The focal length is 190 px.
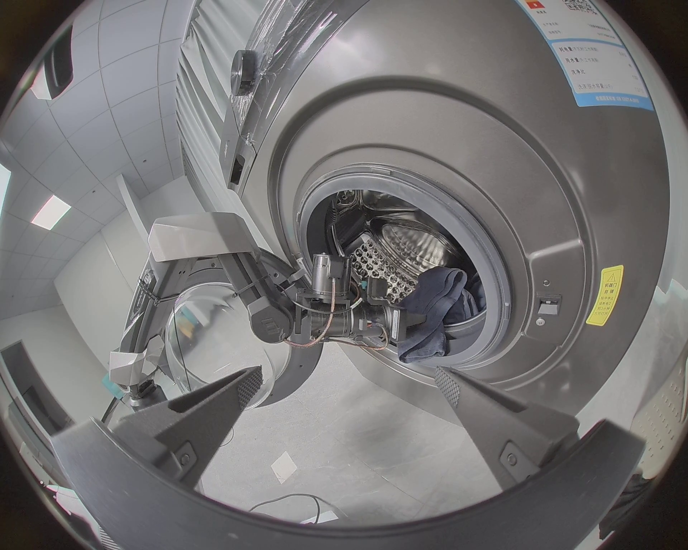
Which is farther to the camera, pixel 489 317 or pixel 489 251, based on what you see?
pixel 489 317

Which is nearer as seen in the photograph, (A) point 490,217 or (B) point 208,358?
(A) point 490,217

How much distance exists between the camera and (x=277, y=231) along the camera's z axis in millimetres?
352

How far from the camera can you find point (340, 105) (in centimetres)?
12.1

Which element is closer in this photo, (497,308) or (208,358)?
(497,308)

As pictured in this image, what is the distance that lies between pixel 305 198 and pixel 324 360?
800 millimetres

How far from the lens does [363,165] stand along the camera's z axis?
149mm

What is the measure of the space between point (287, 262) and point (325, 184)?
257 mm

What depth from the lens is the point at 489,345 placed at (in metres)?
0.165

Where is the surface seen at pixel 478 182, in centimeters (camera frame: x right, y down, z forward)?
(8.9, -6.2, 10.0)

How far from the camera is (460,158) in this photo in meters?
0.098

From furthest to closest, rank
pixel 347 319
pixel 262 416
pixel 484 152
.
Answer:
pixel 262 416
pixel 347 319
pixel 484 152

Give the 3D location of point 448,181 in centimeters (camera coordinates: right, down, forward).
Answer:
(7.4, -6.7, 11.4)

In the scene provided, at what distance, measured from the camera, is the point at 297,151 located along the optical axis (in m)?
0.190

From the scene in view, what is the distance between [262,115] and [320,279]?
0.713ft

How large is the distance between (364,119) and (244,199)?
0.347m

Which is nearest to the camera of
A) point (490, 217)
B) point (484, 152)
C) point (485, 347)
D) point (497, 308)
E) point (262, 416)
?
point (484, 152)

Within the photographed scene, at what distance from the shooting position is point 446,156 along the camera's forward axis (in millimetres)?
103

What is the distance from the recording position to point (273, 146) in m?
0.196

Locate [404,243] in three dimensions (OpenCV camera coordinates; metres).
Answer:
(0.180, -0.094, 0.538)

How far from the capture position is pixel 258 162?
240 mm

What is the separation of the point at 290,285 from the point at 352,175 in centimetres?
27.0

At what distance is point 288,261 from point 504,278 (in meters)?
0.377
